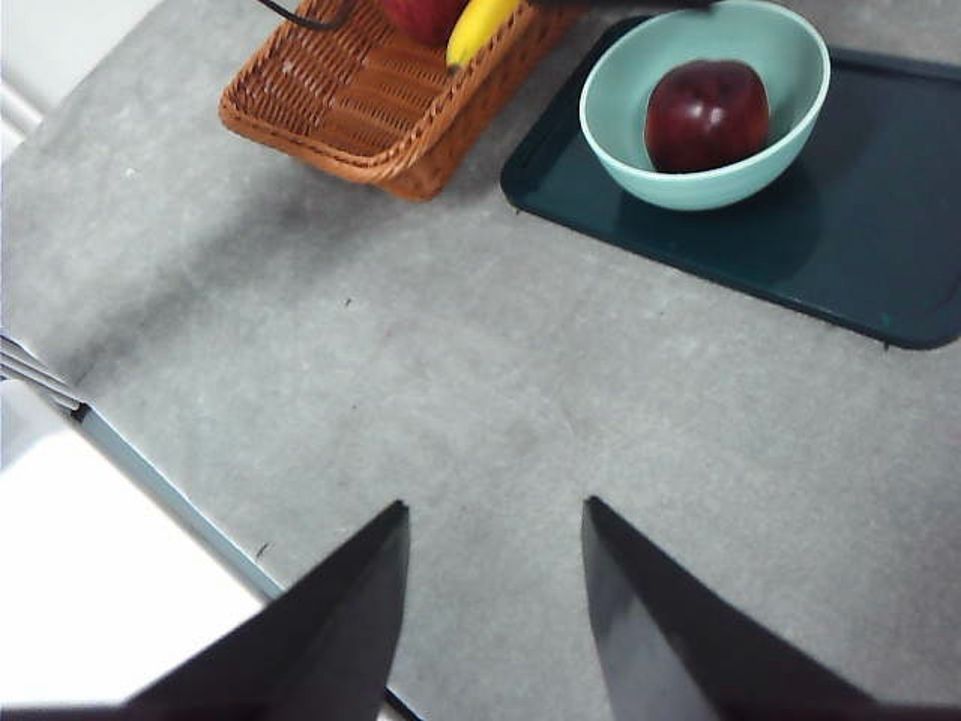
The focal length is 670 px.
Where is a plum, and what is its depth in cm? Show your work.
Location: (706, 117)
Endpoints: (647, 122), (767, 107)
Size in pixels = √((767 − 647)² + (122 − 107)²) = 121 px
True size ≈ 5.8 cm
Depth = focal length × true size ÷ size in pixels = 670 × 5.8 ÷ 121 = 32.1 cm
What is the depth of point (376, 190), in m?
0.470
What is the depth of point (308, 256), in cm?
46.2
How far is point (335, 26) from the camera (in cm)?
50.2
